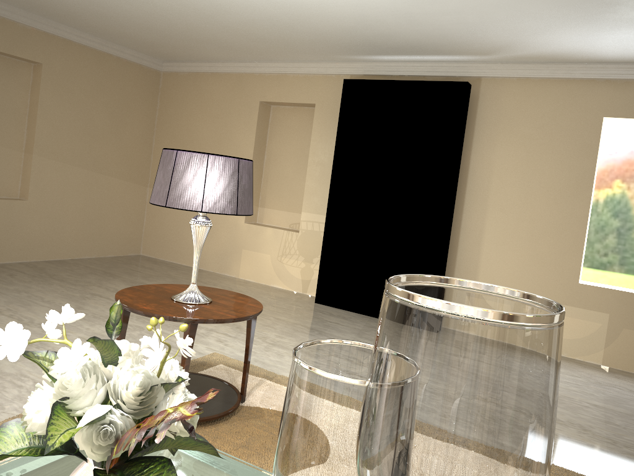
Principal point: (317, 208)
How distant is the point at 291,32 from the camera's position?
4.62 m

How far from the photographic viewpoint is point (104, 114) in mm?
6008

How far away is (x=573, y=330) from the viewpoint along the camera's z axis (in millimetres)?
4416

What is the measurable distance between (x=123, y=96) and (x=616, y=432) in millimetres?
5571

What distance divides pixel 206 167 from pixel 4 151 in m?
3.86

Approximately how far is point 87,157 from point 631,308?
5.33m

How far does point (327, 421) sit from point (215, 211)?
5.15 feet

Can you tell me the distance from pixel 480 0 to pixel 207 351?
2.75 meters

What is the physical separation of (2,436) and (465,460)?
99cm

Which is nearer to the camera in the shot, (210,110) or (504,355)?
(504,355)

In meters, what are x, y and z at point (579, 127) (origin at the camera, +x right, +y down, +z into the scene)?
(2.12, -0.66, 4.43)

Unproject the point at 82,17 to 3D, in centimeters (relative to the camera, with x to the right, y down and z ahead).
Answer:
(-214, -175, 501)

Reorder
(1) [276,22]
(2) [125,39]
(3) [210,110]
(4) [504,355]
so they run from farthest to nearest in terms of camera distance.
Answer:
(3) [210,110], (2) [125,39], (1) [276,22], (4) [504,355]

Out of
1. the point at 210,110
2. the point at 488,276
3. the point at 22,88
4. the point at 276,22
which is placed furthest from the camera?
the point at 210,110

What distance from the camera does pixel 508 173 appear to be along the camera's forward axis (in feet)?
15.4

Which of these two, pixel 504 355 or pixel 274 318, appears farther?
pixel 274 318

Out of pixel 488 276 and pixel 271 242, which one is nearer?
pixel 488 276

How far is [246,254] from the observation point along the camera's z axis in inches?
235

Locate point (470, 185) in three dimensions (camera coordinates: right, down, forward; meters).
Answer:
(1.36, -0.20, 4.84)

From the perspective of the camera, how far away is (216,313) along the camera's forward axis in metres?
2.38

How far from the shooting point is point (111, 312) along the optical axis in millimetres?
1163

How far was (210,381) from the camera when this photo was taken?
2787 millimetres

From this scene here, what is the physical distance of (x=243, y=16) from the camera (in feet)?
14.2
